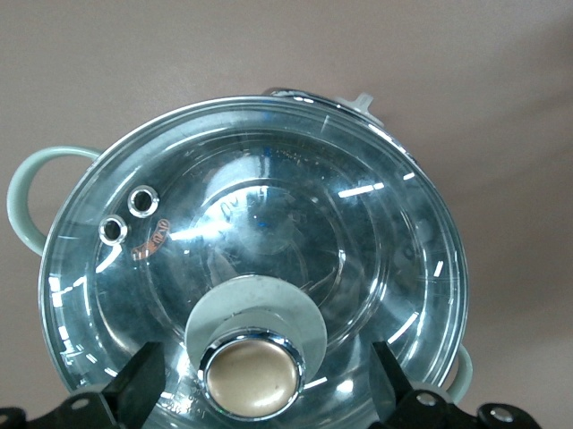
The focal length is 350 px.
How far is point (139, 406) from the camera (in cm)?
12.4
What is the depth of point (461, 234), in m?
0.346
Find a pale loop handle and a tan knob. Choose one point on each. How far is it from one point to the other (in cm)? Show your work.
Pale loop handle: at (18, 198), depth: about 18.3 cm
Tan knob: at (251, 380), depth: about 14.2 cm
Gap across the image: about 15.0 cm
Depth gap = 18.3 - 14.2 = 4.1 cm
Distance = sqrt(gap across the image^2 + depth gap^2) = sqrt(15.0^2 + 4.1^2) = 15.6 cm
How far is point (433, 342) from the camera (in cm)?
19.4
